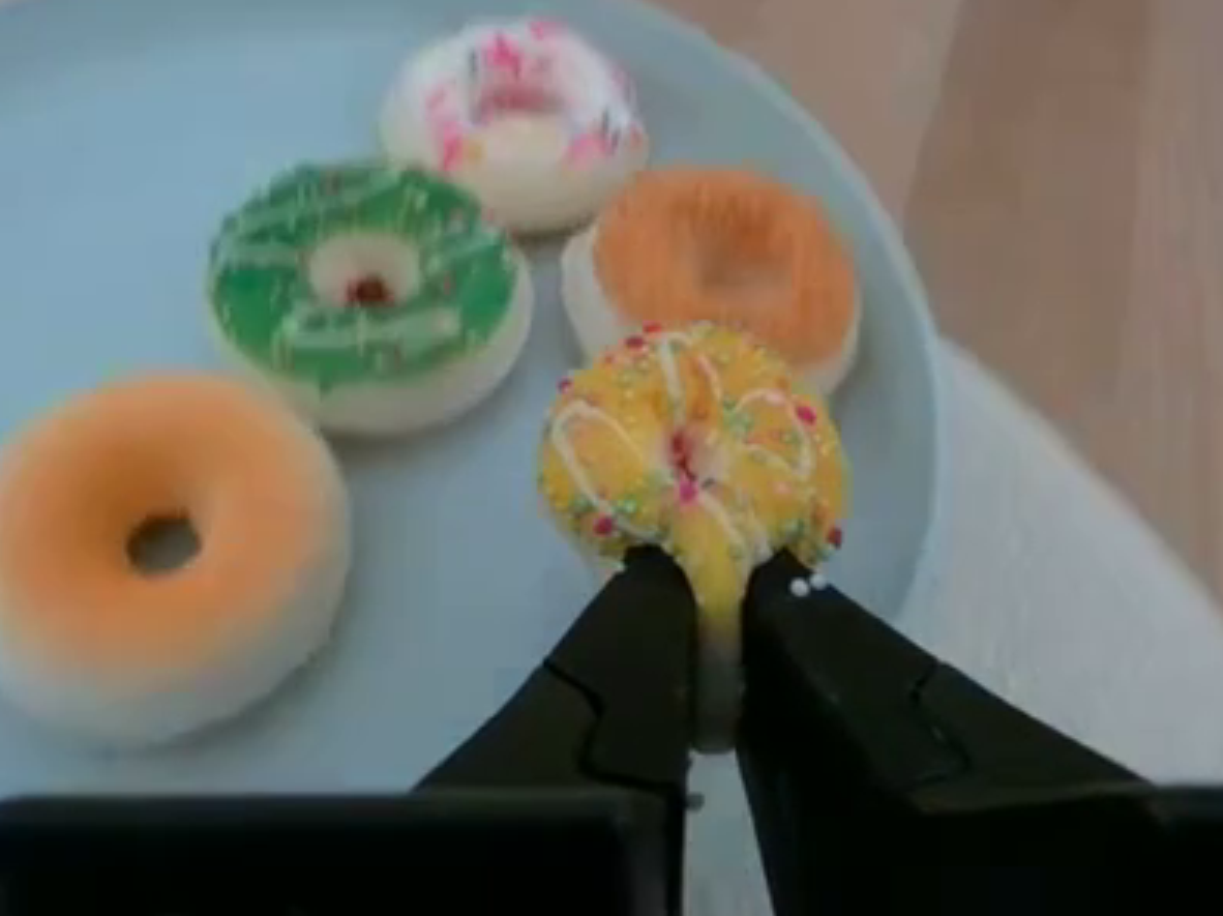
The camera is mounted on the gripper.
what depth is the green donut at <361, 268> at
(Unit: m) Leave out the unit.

0.160

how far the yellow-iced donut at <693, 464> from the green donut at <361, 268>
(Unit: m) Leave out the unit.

0.076

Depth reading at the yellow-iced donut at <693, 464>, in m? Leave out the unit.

0.108

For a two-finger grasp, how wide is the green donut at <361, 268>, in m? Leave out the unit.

0.047

